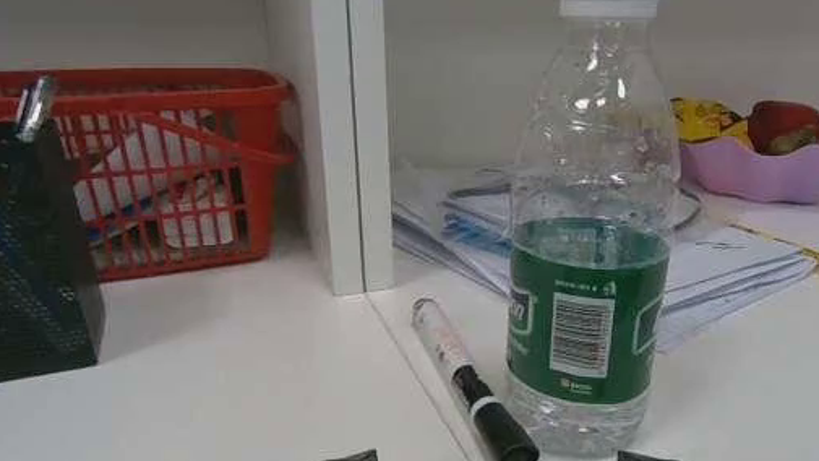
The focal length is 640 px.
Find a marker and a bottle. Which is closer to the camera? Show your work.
Marker: at (505, 439), depth: about 23.8 cm
Bottle: at (599, 159), depth: about 20.2 cm
Comparison: 20.2 < 23.8
Closer: bottle
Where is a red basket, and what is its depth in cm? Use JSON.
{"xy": [174, 151], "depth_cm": 37.5}
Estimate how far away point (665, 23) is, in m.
0.64
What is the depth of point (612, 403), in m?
0.24
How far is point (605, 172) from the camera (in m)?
0.20
